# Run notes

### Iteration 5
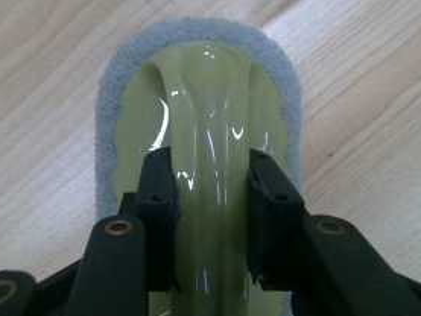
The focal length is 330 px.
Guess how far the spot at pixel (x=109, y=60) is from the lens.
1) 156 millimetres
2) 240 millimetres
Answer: 1) 156 millimetres
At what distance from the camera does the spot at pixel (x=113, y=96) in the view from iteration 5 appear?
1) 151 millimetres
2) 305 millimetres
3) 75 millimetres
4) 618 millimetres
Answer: 1) 151 millimetres

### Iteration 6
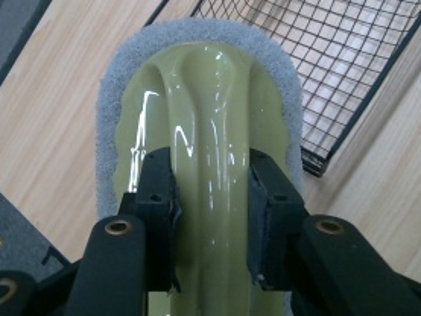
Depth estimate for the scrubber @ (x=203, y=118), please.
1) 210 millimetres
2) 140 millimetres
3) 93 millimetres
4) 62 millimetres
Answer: 3) 93 millimetres
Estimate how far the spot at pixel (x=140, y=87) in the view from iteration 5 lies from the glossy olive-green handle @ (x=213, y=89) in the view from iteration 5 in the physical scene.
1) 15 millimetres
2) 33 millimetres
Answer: 2) 33 millimetres

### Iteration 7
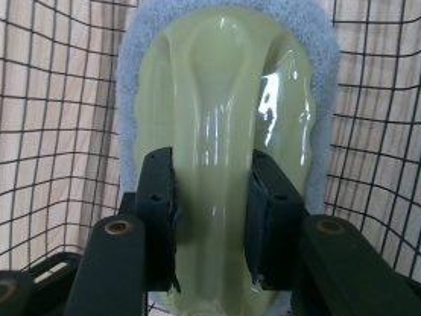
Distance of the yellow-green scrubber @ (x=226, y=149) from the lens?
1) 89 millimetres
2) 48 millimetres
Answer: 1) 89 millimetres

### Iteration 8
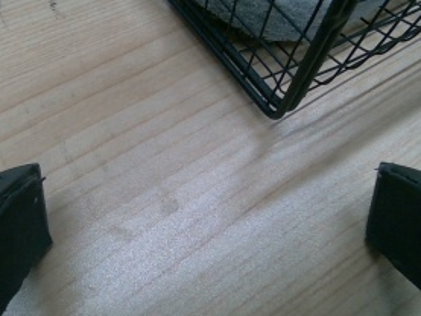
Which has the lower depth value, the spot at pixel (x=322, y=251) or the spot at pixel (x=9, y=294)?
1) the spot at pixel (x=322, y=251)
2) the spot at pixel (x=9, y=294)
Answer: 2) the spot at pixel (x=9, y=294)
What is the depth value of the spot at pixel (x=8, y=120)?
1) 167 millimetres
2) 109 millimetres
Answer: 2) 109 millimetres
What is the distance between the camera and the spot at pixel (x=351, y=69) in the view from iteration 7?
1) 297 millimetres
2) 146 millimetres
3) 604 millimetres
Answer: 2) 146 millimetres
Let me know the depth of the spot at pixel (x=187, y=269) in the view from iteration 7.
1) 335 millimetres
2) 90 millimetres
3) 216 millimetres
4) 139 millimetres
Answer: 2) 90 millimetres
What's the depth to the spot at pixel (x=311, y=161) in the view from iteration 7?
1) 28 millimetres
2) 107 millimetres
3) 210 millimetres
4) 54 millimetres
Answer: 2) 107 millimetres
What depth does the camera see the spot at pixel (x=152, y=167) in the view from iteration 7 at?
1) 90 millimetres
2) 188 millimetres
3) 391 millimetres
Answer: 1) 90 millimetres
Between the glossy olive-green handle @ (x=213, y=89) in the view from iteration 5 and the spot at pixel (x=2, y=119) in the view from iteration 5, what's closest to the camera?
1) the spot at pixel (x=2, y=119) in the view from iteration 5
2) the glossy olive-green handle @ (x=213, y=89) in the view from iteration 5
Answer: 2) the glossy olive-green handle @ (x=213, y=89) in the view from iteration 5
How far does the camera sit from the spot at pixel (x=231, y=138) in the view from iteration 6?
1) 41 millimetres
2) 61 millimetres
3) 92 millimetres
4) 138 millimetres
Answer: 3) 92 millimetres
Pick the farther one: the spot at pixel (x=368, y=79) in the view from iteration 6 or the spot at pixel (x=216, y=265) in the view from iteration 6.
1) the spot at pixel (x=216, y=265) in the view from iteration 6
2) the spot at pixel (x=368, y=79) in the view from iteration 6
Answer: 2) the spot at pixel (x=368, y=79) in the view from iteration 6
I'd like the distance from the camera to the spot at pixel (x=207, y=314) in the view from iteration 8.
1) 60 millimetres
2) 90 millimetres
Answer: 2) 90 millimetres
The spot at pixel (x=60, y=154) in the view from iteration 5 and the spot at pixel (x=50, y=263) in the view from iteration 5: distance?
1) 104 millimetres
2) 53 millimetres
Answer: 2) 53 millimetres
